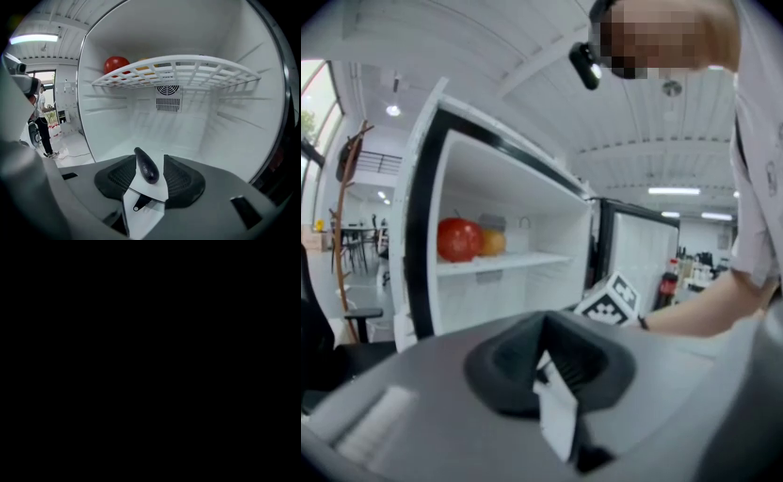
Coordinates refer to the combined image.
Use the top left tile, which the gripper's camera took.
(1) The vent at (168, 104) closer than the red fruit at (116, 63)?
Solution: no
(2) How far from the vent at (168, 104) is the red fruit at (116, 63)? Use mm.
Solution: 210 millimeters
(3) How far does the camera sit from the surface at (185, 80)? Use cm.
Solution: 14.8 centimeters
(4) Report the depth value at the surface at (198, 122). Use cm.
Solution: 22.7 centimeters
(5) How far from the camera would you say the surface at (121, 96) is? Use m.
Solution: 0.267 meters
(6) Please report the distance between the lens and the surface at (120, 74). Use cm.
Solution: 12.0 centimeters
